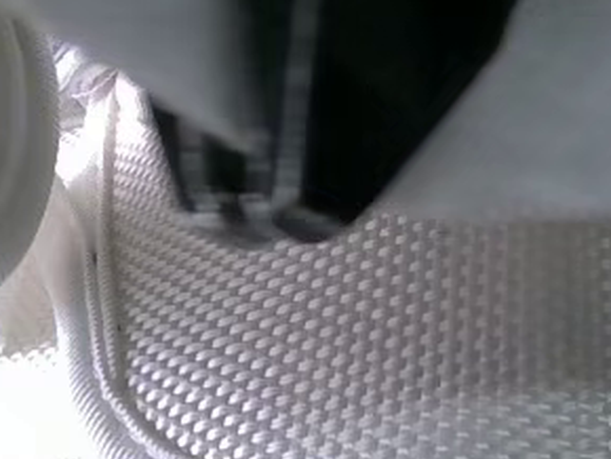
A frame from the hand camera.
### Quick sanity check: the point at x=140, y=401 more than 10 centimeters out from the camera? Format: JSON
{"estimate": false}

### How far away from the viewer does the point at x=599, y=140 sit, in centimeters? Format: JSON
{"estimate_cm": 6.2}

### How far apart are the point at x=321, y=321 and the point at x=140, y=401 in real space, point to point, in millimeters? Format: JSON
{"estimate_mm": 21}

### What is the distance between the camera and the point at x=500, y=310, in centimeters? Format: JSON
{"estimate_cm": 7.1}

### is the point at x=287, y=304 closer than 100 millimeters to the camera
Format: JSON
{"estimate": true}

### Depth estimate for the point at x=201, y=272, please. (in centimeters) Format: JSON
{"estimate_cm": 8.6}

